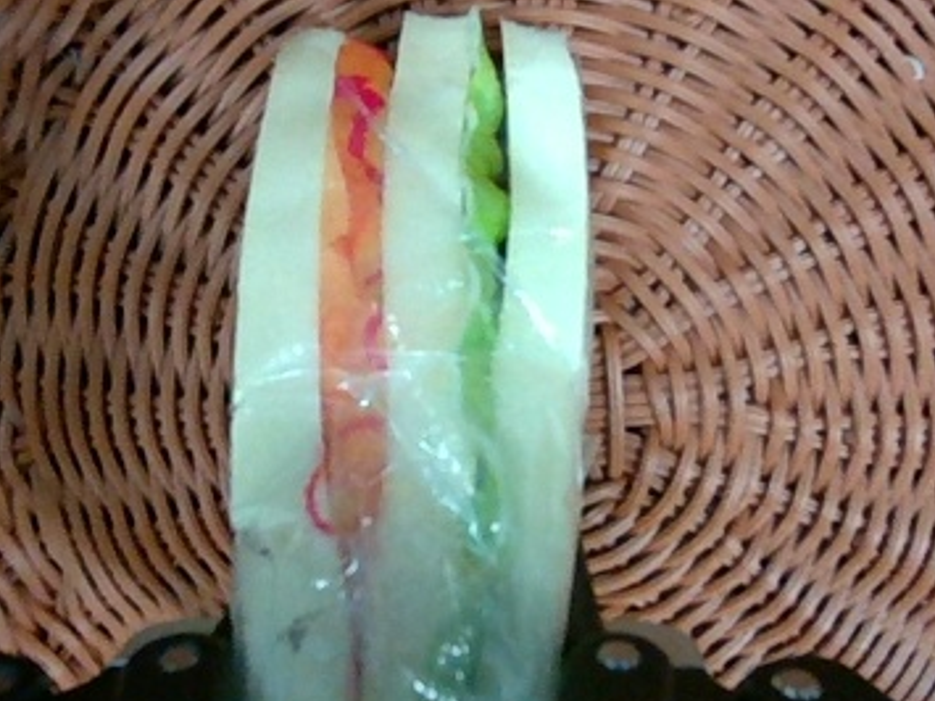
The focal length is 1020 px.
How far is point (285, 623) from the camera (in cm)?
12.2
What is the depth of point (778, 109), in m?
0.183
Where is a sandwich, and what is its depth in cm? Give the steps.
Position in the image: (412, 470)
Edges: (230, 437), (583, 437)
Apparent size = 583 - 230 = 353 px
True size ≈ 4.5 cm
Distance from the camera = focal length · true size / apparent size = 1020 · 4.5 / 353 = 13.0 cm
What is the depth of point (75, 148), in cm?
19.2
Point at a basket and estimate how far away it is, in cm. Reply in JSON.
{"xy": [925, 127], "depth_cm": 18.4}
